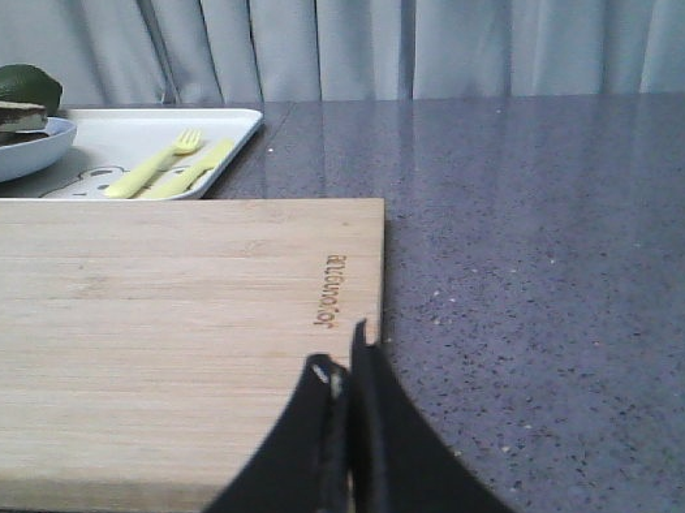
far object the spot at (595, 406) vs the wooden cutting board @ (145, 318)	The wooden cutting board @ (145, 318)
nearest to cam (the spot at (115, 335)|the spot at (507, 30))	The spot at (115, 335)
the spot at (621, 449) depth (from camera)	23 cm
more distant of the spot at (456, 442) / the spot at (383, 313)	The spot at (383, 313)
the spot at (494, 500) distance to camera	7 cm
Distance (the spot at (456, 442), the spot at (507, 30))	57 cm
